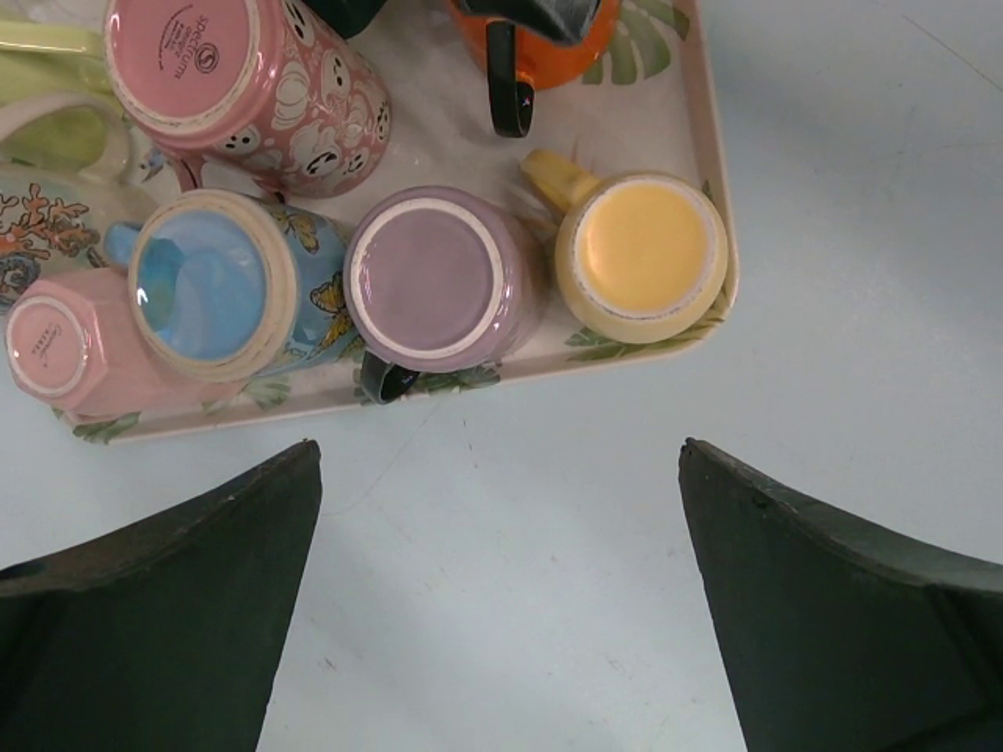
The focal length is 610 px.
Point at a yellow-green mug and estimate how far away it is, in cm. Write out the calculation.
Pixel: (643, 238)
Opposite edges: (602, 335), (632, 173)
Apparent size = √((632 - 602)² + (335 - 173)²) = 165 px
Real size ≈ 6.5 cm
Distance from the camera = focal length · real size / apparent size = 610 · 6.5 / 165 = 24.0 cm
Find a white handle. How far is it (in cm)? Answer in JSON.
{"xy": [116, 140], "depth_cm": 37.5}
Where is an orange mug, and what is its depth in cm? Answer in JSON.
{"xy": [527, 55], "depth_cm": 29.8}
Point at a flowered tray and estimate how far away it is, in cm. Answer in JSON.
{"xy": [643, 110], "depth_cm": 32.7}
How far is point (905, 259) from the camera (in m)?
0.310
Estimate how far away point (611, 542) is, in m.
0.356
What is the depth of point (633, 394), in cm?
34.5
